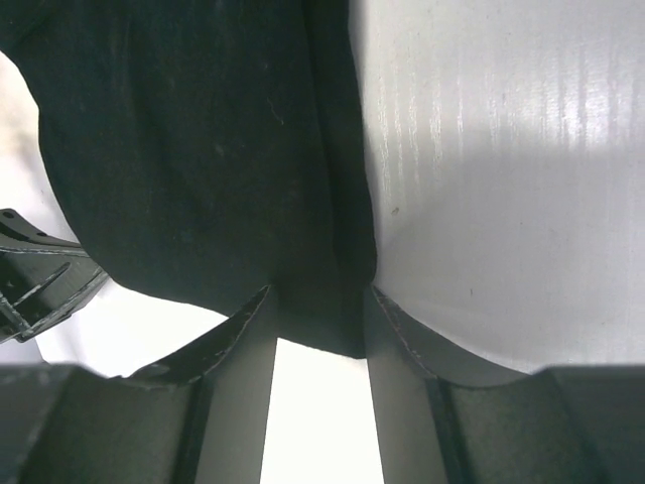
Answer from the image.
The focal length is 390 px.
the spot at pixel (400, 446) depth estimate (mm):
79
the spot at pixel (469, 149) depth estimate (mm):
112
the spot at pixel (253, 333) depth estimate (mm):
97
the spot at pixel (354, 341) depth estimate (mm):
149
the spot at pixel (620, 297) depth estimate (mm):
99
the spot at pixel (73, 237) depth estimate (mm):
353
